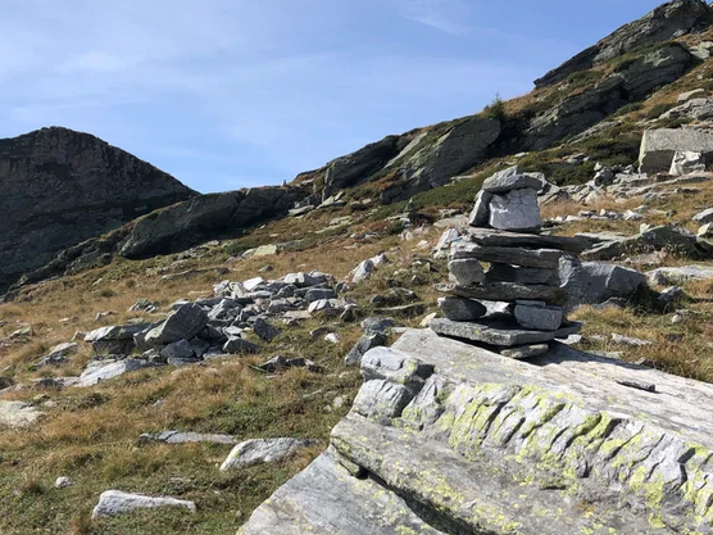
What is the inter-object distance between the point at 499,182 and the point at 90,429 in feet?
28.2

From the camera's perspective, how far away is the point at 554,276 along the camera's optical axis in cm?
867

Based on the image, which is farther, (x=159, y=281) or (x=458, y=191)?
(x=458, y=191)

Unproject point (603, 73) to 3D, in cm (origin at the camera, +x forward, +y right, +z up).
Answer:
(5195, 2150, 1707)

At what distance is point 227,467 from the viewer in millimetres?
8637

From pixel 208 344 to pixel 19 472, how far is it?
6.96 m

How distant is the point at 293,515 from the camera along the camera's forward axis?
20.4 feet

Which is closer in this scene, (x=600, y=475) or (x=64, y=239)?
(x=600, y=475)

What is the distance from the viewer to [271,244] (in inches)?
1528

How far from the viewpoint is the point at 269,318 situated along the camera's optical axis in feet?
57.5

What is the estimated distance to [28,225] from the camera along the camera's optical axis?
68.9m

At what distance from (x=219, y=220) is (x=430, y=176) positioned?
65.6 ft

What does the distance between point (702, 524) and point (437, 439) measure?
242 cm

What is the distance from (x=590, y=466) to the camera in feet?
17.2

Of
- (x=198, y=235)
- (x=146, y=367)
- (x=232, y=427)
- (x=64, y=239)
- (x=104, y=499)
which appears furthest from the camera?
(x=64, y=239)

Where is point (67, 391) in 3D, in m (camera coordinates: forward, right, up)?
(13.38, -7.05, -3.04)

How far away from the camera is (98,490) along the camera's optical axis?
327 inches

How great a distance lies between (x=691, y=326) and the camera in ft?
38.5

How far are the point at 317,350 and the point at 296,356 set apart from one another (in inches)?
22.4

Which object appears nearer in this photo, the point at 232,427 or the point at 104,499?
the point at 104,499

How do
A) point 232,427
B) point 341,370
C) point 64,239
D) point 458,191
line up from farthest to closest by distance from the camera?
1. point 64,239
2. point 458,191
3. point 341,370
4. point 232,427

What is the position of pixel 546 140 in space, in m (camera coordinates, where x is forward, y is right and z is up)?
(46.60, 14.94, 10.10)

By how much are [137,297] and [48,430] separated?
17204mm
